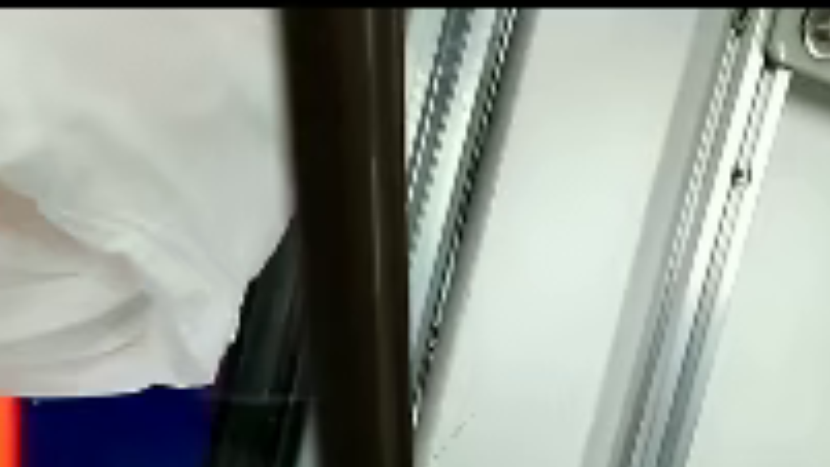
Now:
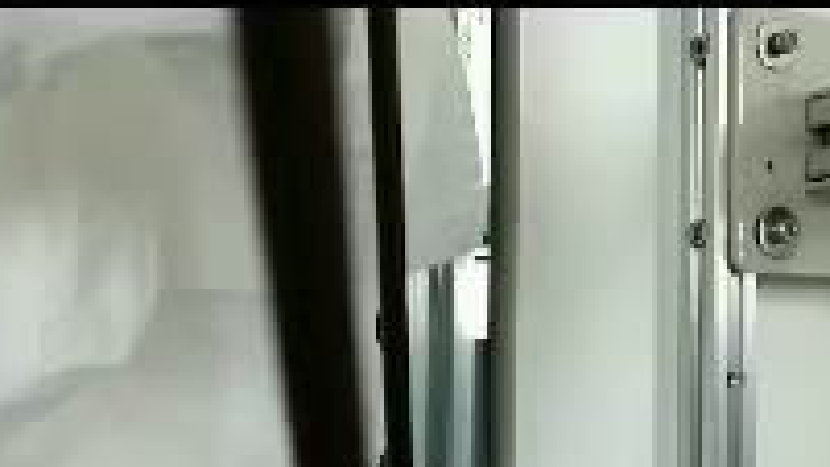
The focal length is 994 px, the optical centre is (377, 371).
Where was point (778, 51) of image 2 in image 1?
out of view
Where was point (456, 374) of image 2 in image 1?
[453, 78]
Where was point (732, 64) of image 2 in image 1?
out of view
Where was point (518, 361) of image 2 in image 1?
[521, 87]
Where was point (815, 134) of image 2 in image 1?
out of view
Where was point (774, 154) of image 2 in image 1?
out of view
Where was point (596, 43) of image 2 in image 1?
out of view
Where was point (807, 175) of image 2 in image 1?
out of view
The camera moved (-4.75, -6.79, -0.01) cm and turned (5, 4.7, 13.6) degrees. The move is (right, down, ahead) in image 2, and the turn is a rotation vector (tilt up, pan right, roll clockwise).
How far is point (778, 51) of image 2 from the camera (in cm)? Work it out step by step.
In image 1: out of view, so can't triangulate
Depth ≈ 34.6 cm
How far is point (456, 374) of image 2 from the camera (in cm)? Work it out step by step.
In image 1: (453, 78)
Lens distortion: small
Without the rotation = (453, 78) rotated by (-5, -4.7, -13.6) degrees = (312, 170)
Shift in y = 170 − 374 = -204 px
Pixels from centre = 170 − 371 = -201 px
Depth = (focal length × move down − pixels from centre × move ahead) / shift = (994 × (-6.79) − (-201) × (-0.01)) / (-204) = (-6749.26 − 2.01) / (-204) = -6751.27 / (-204) = 33.1 cm
